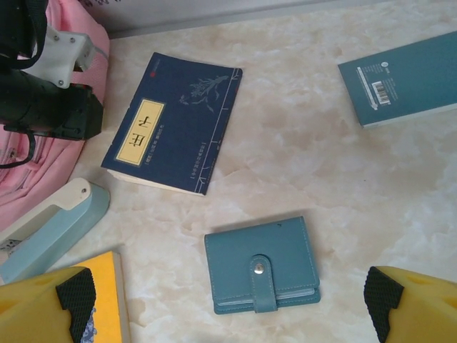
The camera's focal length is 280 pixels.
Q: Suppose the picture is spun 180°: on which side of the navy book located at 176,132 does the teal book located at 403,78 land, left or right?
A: left
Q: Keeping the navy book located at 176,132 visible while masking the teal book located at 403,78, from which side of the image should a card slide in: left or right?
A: right
